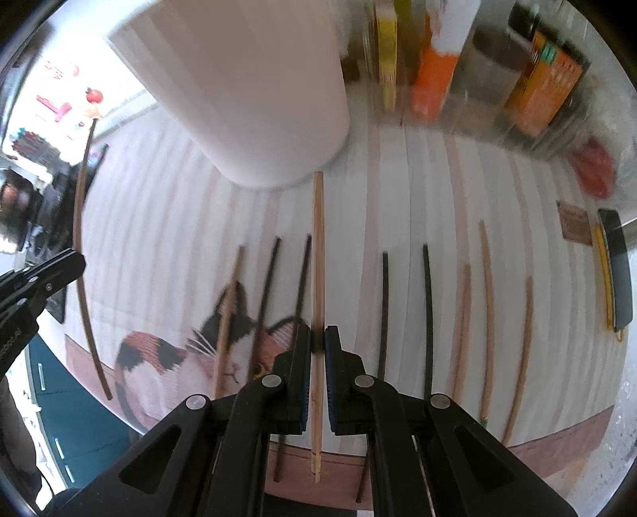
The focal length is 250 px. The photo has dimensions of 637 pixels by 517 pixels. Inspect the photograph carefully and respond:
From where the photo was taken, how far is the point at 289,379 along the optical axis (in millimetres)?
81

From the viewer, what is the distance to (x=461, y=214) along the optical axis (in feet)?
0.580

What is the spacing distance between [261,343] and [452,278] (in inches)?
6.25

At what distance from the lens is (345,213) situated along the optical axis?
0.193 m

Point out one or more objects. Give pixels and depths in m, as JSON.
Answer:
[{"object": "striped cat mat", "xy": [398, 191], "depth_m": 0.189}]

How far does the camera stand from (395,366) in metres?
0.169

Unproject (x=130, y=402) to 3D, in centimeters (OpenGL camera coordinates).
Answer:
(-23.6, -16.1, -20.4)

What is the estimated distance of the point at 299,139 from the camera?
170 millimetres

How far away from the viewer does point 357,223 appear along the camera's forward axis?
0.190 m

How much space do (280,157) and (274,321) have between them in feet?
0.430

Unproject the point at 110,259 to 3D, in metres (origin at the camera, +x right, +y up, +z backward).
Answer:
(-0.284, 0.018, -0.241)

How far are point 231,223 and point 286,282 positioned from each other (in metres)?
0.077

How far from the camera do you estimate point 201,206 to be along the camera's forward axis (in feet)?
0.722

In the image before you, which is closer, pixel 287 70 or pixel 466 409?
pixel 287 70

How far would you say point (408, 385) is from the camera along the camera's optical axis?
0.542 feet

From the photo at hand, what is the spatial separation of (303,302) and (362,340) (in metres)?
0.053

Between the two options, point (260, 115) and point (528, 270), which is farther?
point (528, 270)

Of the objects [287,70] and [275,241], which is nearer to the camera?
[287,70]
